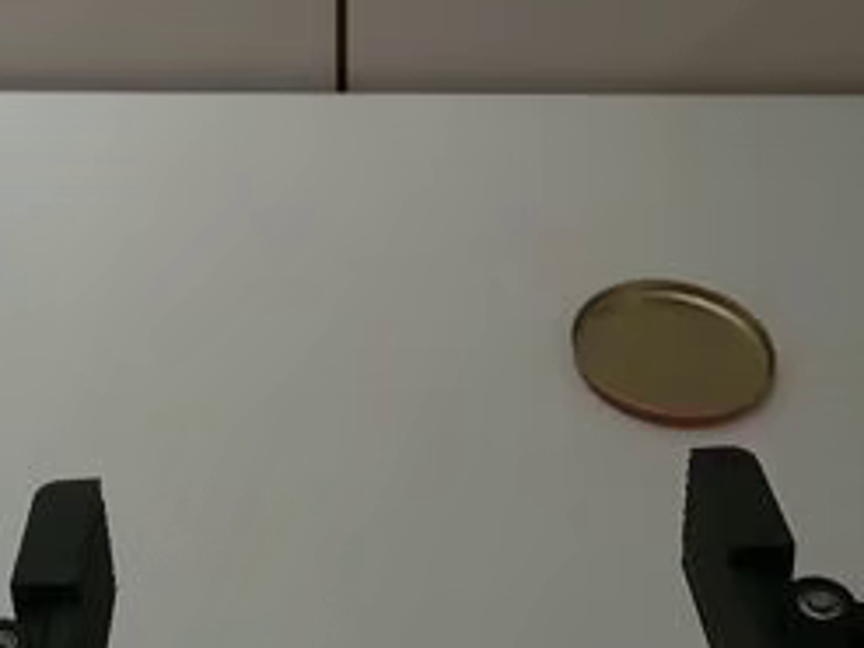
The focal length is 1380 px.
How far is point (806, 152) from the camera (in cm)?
54.8
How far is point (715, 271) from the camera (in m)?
0.49
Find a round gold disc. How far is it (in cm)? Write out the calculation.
Position in the image: (669, 352)
Edge pixels: (575, 353), (774, 353)
Span in pixels = 774 − 575 = 199 px
Physical span ≈ 6.5 cm
Distance = focal length × physical span ÷ span in pixels = 1380 × 6.5 ÷ 199 = 45.1 cm
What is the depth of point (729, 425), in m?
0.43
